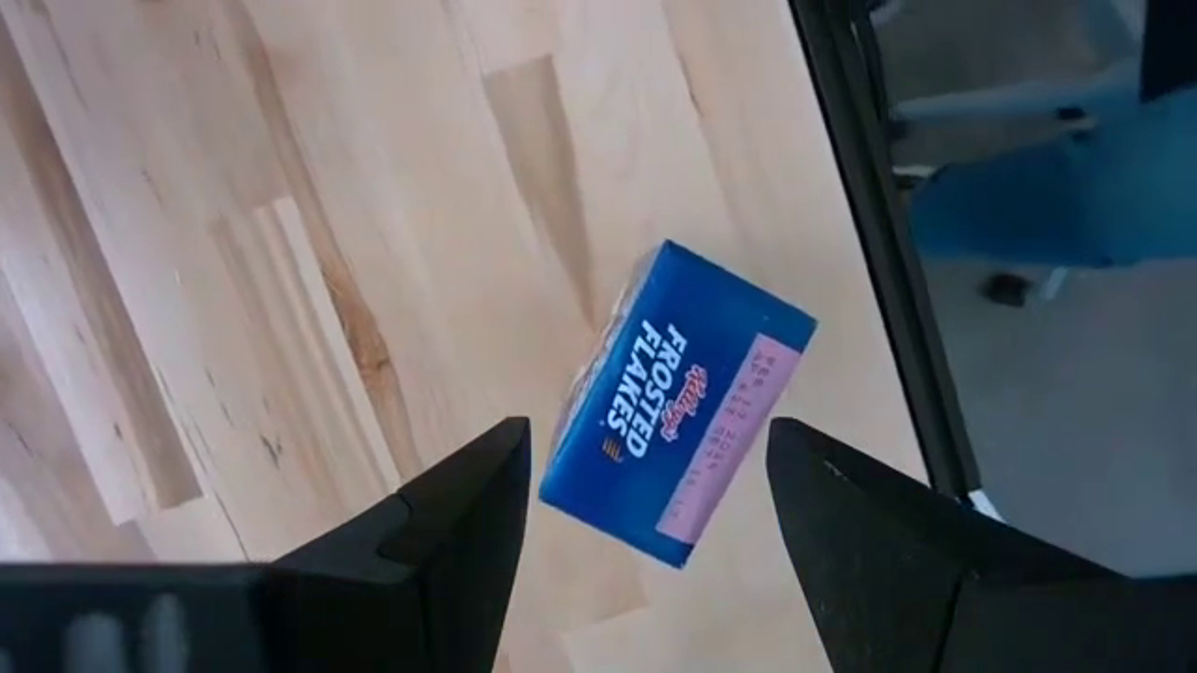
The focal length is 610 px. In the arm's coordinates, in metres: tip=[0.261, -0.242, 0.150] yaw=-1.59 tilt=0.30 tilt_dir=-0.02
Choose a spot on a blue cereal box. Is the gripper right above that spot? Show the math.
Blue cereal box: pixel (677, 400)
Spot straight below the gripper: (645, 413)
Gap right in the image ≈ 0.008 m
Gap up in the image ≈ 0.003 m
Image right, in the arm's axes = (cos(yaw), sin(yaw)) = (cos(-1.59), sin(-1.59)) = (-0.019, -1.000)
Image up, in the arm's axes = (-sin(yaw), cos(yaw)) = (1.000, -0.019)
Move = gap right × image right + gap up × image up = 0.008 × (-0.019, -1.000) + 0.003 × (1.000, -0.019) = (0.003, -0.008) m
New position = tip + move = (0.261, -0.242) + (0.003, -0.008) = (0.264, -0.250) m
Distance to move = √(0.003² + (-0.008)²) = 0.009 m
Lined up (within 0.02 m)? 0.009 < 0.02, so yes
